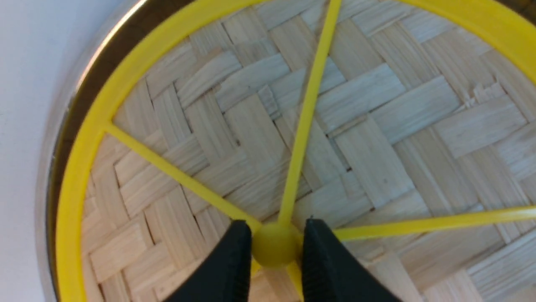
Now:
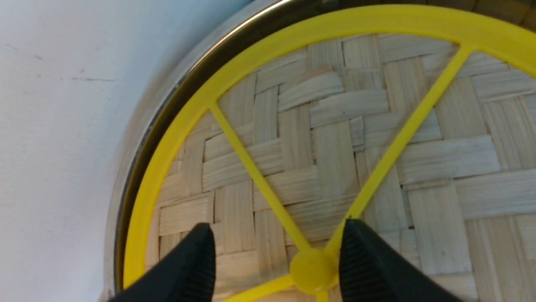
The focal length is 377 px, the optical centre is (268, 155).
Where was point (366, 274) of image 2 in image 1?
on the gripper
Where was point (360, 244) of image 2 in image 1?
on the gripper
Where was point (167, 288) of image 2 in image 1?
on the gripper
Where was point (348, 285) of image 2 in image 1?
on the gripper
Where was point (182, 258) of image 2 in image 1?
on the gripper
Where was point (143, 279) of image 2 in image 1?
on the gripper
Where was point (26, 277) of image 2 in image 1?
out of view
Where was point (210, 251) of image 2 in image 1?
on the gripper
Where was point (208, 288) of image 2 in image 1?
on the gripper
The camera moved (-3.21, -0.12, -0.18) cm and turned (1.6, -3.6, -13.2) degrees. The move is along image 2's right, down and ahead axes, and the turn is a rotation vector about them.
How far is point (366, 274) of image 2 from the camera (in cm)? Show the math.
Same point in image 1: it moves with the camera, so can't triangulate
Depth by eye ~ 9.3 cm
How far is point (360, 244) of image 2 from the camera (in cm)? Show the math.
Same point in image 1: it moves with the camera, so can't triangulate
Depth by eye ~ 9.9 cm
